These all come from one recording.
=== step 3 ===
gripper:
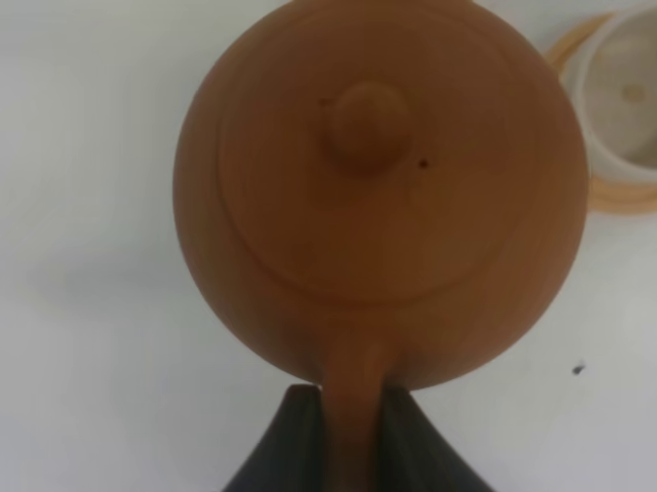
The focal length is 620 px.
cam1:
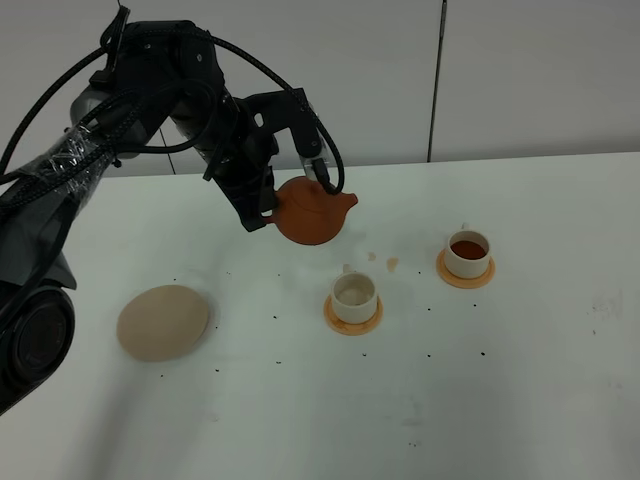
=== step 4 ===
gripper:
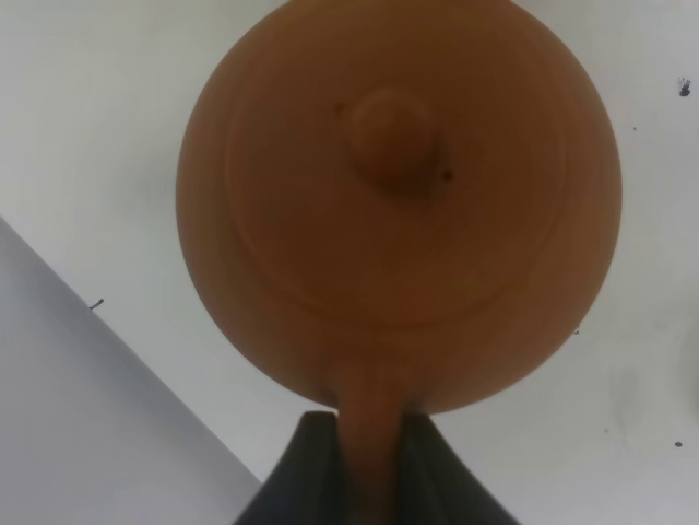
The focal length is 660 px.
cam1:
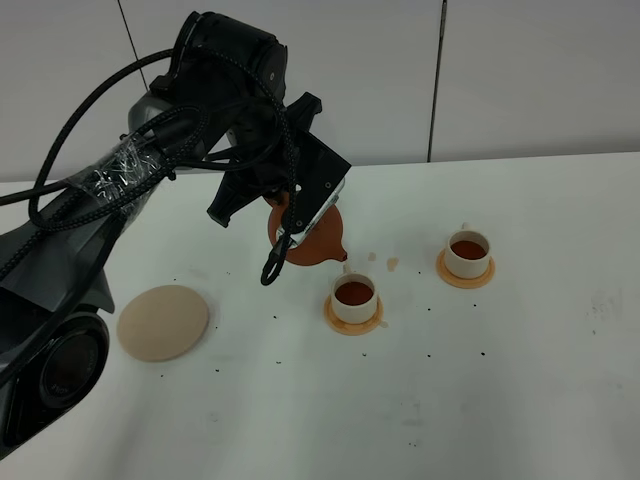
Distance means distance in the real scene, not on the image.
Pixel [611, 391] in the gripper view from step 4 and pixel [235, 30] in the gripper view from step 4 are 199 mm apart.
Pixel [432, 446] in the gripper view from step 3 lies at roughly 82 mm from the camera.
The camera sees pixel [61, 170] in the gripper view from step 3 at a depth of 245 mm.
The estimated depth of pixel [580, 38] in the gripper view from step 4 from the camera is 193 mm.
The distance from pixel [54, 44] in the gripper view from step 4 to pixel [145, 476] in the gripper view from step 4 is 239 mm.
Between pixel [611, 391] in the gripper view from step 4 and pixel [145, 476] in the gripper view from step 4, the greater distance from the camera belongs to pixel [145, 476] in the gripper view from step 4.
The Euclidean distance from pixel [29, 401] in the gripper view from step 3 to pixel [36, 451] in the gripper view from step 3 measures 23 mm.
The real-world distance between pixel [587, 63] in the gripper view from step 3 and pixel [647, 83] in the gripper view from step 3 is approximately 23 mm.
